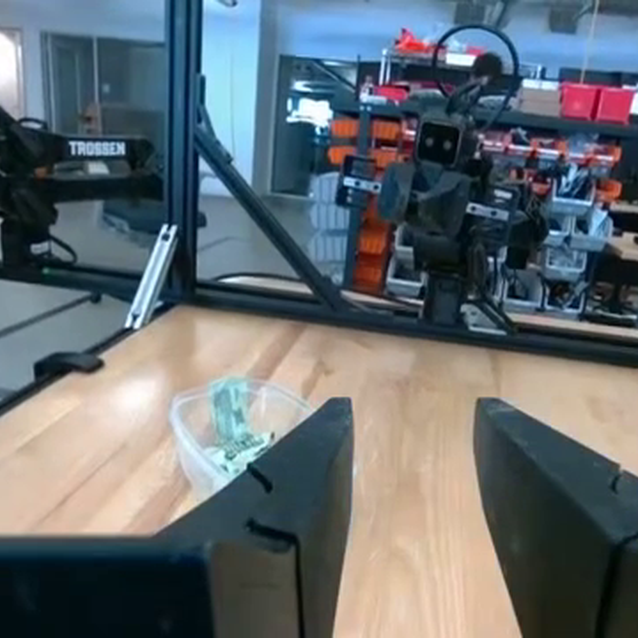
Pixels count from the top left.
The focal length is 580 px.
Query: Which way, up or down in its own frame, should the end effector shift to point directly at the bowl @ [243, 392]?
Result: down
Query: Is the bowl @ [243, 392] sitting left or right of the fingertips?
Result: left
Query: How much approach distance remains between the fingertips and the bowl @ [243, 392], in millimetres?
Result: 310
